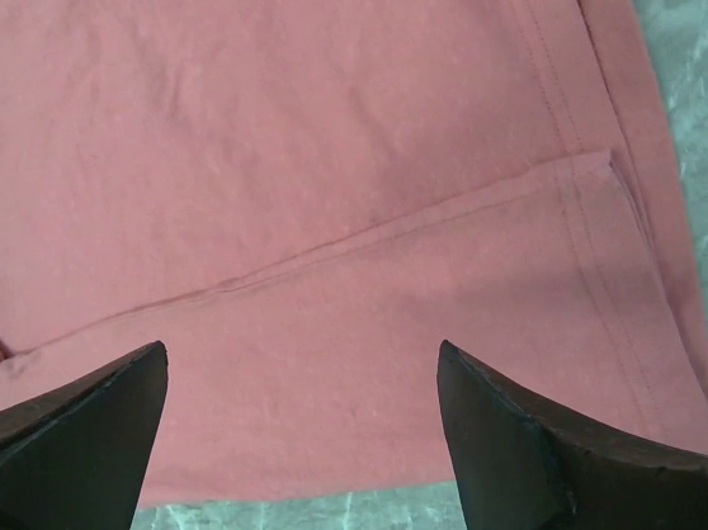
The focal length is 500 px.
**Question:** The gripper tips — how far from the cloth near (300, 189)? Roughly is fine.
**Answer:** 12cm

